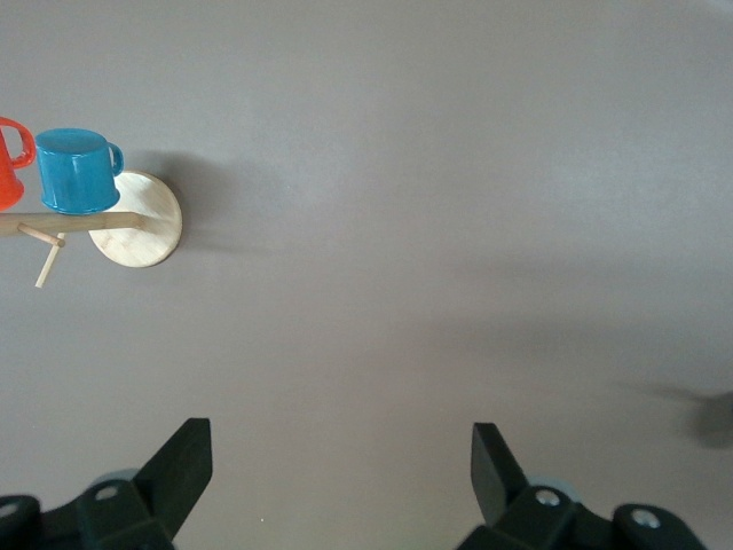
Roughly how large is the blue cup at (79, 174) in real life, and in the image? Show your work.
Physical size ≈ 9.0 cm
Edges: (79, 130), (79, 214)
Size in pixels = 214 - 130 = 84 px
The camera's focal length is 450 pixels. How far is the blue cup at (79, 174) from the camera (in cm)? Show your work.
Depth = focal length × physical size / size in pixels = 450 × 9.0 / 84 = 48.2 cm
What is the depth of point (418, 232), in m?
0.591
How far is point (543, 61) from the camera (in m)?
0.554
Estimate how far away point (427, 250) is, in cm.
59.4
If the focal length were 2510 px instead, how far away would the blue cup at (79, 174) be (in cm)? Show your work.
Depth = focal length × physical size / size in pixels = 2510 × 9.0 / 84 = 268.9 cm
